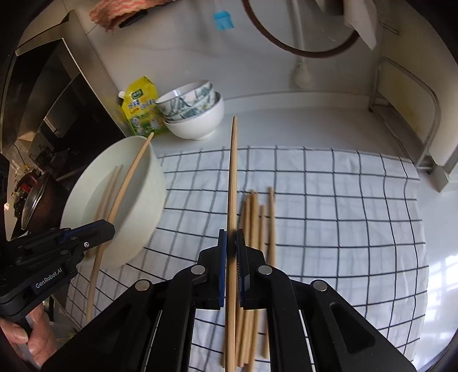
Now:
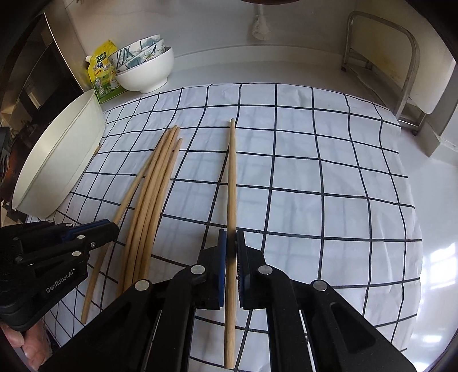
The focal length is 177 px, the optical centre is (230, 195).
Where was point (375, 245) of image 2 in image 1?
[398, 275]
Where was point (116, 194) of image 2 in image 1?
hidden
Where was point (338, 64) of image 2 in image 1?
[366, 105]
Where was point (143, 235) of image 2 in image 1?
hidden
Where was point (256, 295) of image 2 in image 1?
on the gripper
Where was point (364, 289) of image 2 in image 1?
[391, 303]
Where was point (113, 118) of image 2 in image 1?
[170, 167]
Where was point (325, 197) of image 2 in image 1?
[370, 248]
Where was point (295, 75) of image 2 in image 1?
[336, 127]
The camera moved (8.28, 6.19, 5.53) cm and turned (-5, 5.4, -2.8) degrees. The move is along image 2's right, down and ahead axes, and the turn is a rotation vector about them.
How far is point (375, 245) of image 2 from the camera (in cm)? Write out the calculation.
Same point in image 1: (398, 275)
Lens distortion: too large to triangulate
Depth by eye ≈ 10.8 cm
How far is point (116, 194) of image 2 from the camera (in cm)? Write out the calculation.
Same point in image 1: hidden, so can't triangulate
Depth by eye ≈ 17.5 cm
